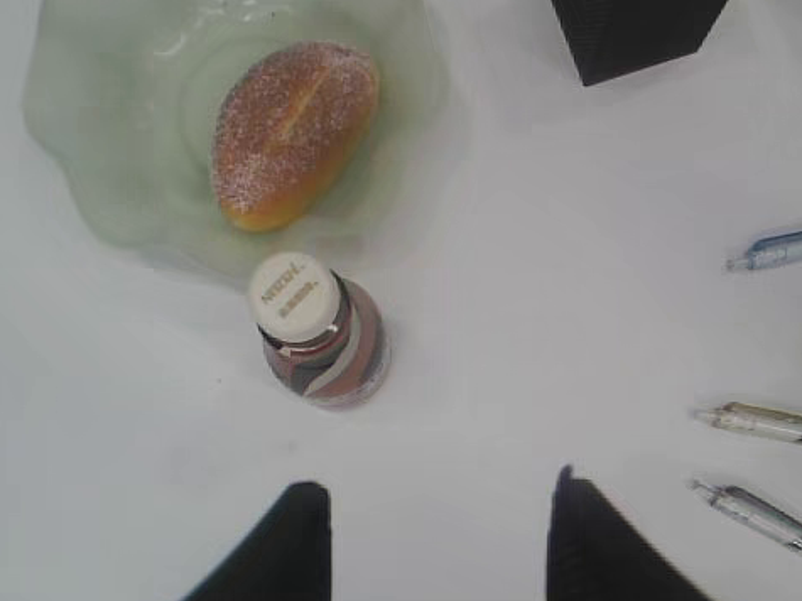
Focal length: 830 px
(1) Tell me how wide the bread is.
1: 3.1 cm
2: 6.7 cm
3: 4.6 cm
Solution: 2
